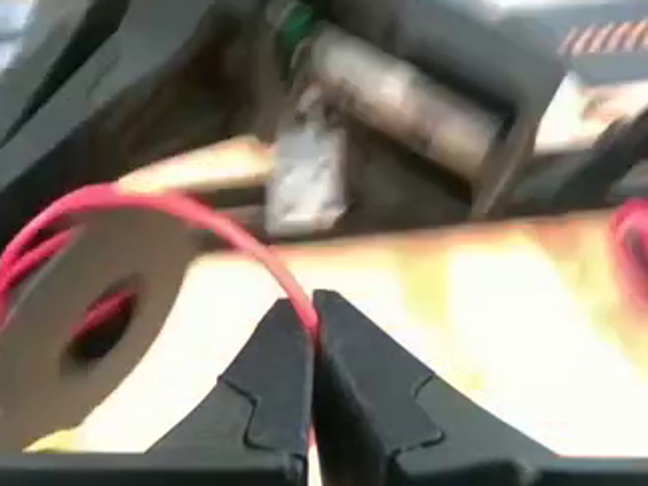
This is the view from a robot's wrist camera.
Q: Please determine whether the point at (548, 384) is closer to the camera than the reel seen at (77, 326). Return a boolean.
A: false
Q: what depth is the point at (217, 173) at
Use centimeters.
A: Close to 55.8 cm.
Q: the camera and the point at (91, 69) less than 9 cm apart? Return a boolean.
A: false
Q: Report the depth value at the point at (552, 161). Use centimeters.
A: 49.2 cm, roughly.
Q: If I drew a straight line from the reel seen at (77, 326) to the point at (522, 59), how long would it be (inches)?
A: Estimated: 4.4 in.
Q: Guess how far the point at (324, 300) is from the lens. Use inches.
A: Around 3.9 in.
